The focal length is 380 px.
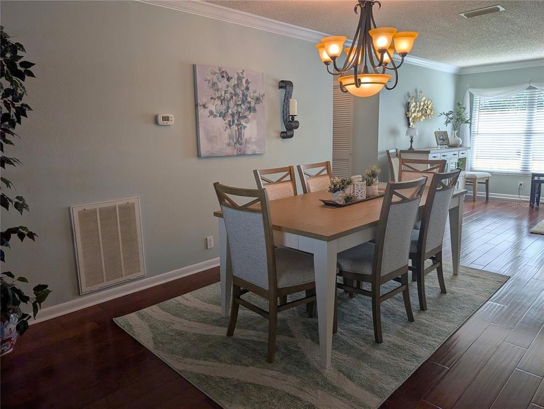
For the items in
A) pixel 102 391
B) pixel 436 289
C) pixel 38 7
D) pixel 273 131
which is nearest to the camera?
pixel 102 391

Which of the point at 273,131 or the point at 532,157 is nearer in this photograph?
the point at 273,131

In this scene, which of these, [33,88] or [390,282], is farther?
[390,282]

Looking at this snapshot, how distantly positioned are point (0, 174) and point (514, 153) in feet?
25.5

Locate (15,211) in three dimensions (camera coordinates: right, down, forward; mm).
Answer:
(-1694, 47, 2477)

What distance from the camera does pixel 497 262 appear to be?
372cm

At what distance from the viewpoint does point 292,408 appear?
70.5 inches

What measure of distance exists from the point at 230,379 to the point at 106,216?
5.32ft

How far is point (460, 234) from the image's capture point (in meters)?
3.35

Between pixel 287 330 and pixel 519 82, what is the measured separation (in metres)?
6.75

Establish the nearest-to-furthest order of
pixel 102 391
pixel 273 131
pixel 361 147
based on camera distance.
1. pixel 102 391
2. pixel 273 131
3. pixel 361 147

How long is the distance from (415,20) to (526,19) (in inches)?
45.8

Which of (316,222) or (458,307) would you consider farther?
(458,307)

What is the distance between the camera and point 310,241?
204 cm

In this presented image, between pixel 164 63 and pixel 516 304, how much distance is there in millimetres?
3360

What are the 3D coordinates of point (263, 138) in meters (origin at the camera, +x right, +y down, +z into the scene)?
(-0.09, -0.70, 3.99)

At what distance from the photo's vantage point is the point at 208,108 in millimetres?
3434

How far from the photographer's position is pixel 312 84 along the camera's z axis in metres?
4.50

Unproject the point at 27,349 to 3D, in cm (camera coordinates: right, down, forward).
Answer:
(-152, 90, 233)

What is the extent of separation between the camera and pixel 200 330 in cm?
252

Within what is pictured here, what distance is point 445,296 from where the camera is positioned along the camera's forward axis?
9.71 ft

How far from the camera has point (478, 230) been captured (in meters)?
4.88

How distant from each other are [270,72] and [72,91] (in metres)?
2.02
